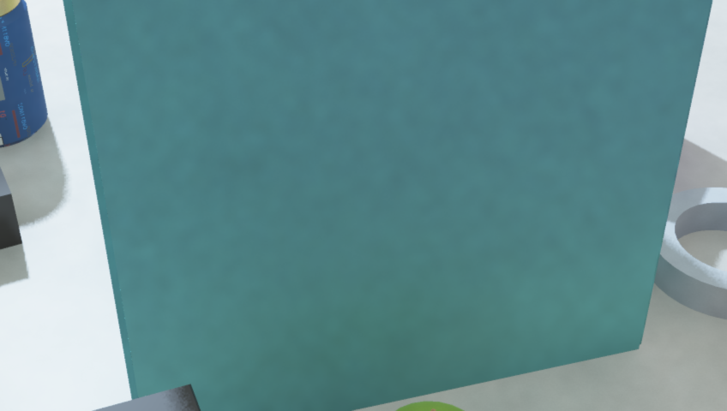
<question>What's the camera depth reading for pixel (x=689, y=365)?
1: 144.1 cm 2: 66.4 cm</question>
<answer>2: 66.4 cm</answer>
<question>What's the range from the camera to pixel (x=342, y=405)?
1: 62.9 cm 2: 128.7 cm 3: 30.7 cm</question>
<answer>1: 62.9 cm</answer>
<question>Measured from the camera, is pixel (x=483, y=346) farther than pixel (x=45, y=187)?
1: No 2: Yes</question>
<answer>1: No</answer>
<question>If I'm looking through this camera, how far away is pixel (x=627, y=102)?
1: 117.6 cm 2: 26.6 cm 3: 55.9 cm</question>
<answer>3: 55.9 cm</answer>
